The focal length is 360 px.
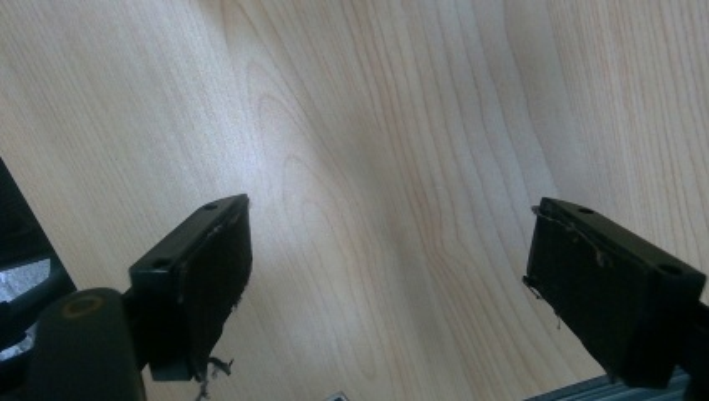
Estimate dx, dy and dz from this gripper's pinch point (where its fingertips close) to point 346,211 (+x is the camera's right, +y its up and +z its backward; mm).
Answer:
(-12, 1, -65)

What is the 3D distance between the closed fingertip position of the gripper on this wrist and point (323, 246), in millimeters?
75

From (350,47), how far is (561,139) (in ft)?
0.353

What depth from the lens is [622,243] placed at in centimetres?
7.1

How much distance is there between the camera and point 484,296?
0.188 m

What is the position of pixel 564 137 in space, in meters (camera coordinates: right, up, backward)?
(0.100, 0.029, -0.171)

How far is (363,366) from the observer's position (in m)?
0.196

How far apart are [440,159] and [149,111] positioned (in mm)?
137

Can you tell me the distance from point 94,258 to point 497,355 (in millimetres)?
215

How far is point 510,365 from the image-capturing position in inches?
7.78

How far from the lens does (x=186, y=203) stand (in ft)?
0.575

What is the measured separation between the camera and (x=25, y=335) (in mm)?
306

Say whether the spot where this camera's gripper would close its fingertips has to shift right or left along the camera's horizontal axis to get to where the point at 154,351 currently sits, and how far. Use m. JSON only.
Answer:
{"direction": "left", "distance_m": 0.045}

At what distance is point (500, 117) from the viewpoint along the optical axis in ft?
0.555

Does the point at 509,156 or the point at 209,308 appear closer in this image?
the point at 209,308

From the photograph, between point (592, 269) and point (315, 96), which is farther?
point (315, 96)

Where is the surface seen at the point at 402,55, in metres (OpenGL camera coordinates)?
(0.022, 0.065, -0.162)

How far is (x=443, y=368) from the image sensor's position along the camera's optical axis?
0.648 ft

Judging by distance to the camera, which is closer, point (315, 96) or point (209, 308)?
point (209, 308)

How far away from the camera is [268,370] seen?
0.641ft

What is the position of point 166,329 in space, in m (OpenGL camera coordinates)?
(-0.034, -0.024, -0.065)

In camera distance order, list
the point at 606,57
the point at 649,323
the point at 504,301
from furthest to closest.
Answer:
the point at 504,301, the point at 606,57, the point at 649,323

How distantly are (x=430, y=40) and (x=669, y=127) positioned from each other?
121 mm

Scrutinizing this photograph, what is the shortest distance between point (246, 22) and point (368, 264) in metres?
0.126

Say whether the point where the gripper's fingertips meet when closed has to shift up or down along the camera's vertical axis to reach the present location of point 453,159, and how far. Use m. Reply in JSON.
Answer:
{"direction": "up", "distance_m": 0.026}

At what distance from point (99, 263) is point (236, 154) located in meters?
0.090

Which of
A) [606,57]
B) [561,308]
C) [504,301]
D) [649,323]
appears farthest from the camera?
[504,301]
